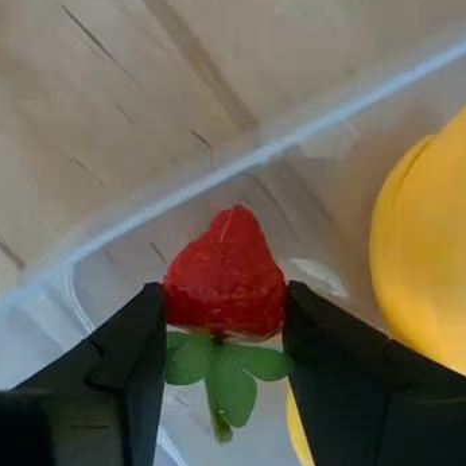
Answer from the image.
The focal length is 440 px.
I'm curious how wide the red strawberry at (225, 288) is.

1.0 in, roughly.

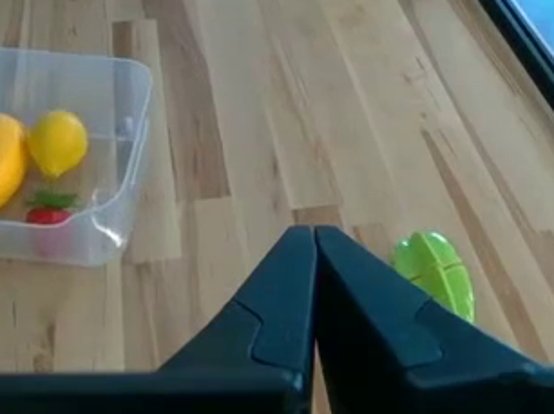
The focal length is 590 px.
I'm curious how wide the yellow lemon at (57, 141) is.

1.7 in, roughly.

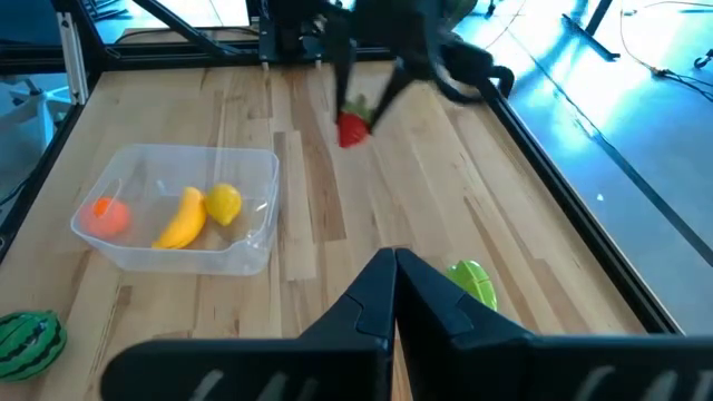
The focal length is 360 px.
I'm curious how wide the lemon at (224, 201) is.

1.7 in, roughly.

